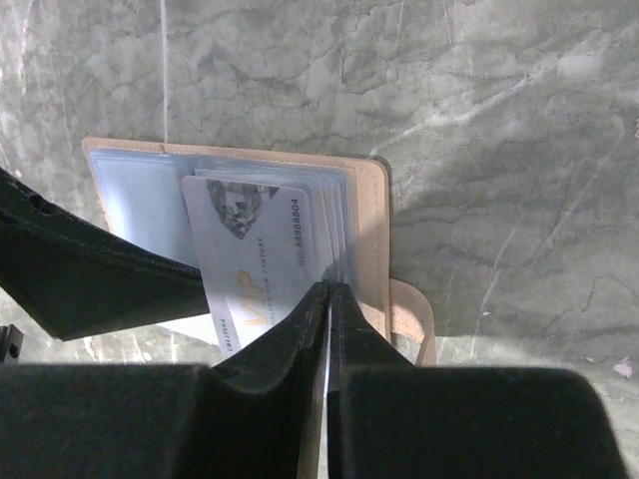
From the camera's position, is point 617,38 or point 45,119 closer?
point 617,38

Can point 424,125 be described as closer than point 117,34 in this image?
Yes

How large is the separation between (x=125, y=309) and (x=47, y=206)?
0.051m

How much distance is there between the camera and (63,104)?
0.727 feet

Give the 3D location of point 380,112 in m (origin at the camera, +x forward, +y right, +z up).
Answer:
(0.125, 0.018, 0.037)

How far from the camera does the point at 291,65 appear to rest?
0.136 metres

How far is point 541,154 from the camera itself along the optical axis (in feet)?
0.342

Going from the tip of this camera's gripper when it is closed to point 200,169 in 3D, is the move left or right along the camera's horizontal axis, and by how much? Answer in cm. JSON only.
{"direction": "left", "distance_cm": 5.2}

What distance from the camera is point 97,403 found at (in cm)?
3.3

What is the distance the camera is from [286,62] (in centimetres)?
13.6

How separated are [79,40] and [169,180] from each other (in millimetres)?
72

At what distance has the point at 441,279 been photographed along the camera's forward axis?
0.446ft

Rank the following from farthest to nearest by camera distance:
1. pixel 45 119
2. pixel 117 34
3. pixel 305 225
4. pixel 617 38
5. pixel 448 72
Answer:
pixel 45 119 → pixel 117 34 → pixel 305 225 → pixel 448 72 → pixel 617 38

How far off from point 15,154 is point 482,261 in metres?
0.287

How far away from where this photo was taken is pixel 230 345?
7.85 inches

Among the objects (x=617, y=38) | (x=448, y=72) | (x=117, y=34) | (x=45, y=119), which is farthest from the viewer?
(x=45, y=119)

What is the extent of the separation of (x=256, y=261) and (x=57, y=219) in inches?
2.72

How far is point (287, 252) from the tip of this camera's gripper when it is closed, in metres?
0.022

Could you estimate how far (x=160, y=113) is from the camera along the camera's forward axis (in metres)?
0.182

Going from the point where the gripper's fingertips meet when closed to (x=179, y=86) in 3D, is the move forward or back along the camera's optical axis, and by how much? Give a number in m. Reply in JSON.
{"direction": "forward", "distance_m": 0.019}

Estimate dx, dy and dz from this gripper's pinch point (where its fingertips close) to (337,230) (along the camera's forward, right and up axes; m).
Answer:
(-0.001, 0.002, 0.021)

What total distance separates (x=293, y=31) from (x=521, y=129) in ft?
0.240

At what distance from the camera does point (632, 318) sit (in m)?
0.107

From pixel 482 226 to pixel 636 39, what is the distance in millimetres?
55

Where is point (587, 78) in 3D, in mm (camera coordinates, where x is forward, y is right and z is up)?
(92, 60, 36)

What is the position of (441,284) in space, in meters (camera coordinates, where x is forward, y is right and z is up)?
(0.137, 0.039, -0.015)

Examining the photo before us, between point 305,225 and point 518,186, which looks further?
point 305,225
